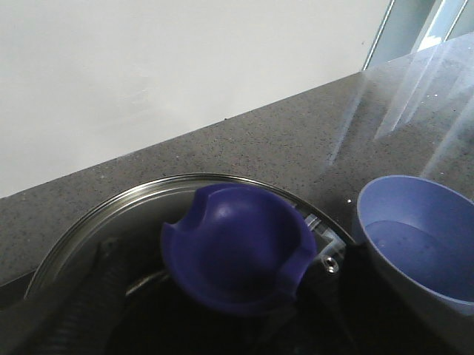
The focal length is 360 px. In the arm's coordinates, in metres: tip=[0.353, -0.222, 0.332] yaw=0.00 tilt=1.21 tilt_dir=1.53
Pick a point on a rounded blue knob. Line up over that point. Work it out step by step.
Rounded blue knob: pixel (237, 248)
Going straight down, the gripper lands at: (228, 295)
Error right in the picture ≈ 0.004 m
Error up in the picture ≈ 0.021 m
Picture right, in the arm's axes = (cos(yaw), sin(yaw)) = (cos(0.00), sin(0.00)) = (1.000, 0.000)
Picture up, in the arm's axes = (-sin(yaw), cos(yaw)) = (0.000, 1.000)
Move = error right × picture right + error up × picture up = 0.004 × (1.000, 0.000) + 0.021 × (0.000, 1.000) = (0.004, 0.021) m
New position = tip + move = (0.353, -0.222) + (0.004, 0.021) = (0.357, -0.201) m
Distance to move = √(0.004² + 0.021²) = 0.021 m
Lined up to begin with (within 0.02 m)? 0.021 ≥ 0.02, so no
